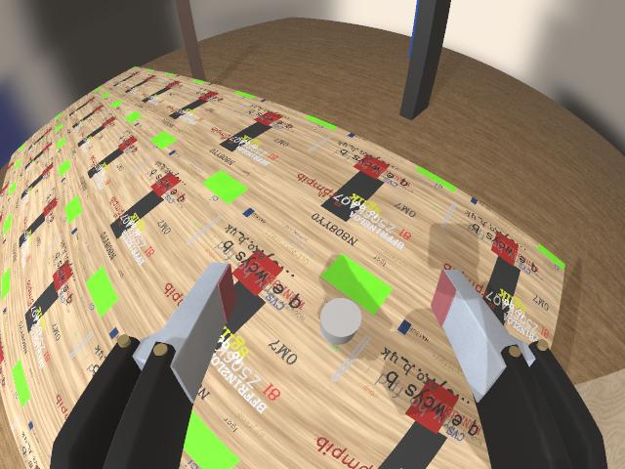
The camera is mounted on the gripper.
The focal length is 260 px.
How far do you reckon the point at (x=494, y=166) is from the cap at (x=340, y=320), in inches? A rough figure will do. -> Approximately 63 in.
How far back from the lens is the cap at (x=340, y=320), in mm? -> Approximately 176 mm.
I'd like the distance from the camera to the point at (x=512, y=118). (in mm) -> Approximately 1694 mm.
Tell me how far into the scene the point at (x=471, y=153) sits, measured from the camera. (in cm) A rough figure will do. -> Approximately 132 cm.
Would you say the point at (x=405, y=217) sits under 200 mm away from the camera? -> No.
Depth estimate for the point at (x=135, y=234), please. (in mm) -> Approximately 257 mm.
